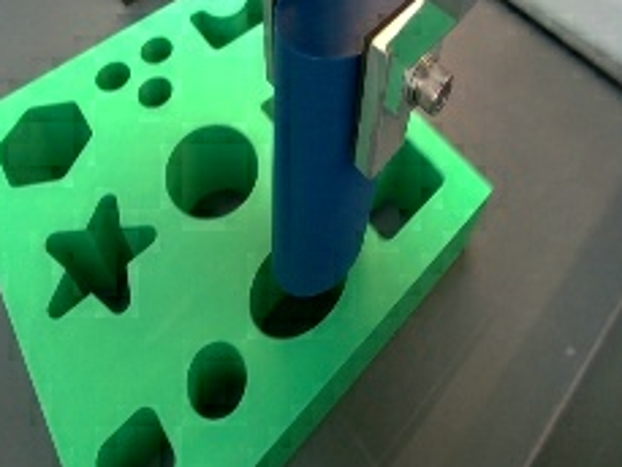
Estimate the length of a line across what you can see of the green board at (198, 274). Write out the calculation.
Physical size ≈ 24.1 cm
Edges: (3, 101), (336, 397)
Size in pixels = √((336 - 3)² + (397 - 101)²) = 446 px
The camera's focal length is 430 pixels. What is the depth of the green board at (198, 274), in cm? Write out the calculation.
Distance from the camera = focal length × physical size / size in pixels = 430 × 24.1 / 446 = 23.2 cm
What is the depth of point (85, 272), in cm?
24.3
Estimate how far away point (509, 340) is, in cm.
25.4
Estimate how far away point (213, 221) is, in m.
0.228
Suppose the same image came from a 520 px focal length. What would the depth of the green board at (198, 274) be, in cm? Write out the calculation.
Distance from the camera = focal length × physical size / size in pixels = 520 × 24.1 / 446 = 28.1 cm
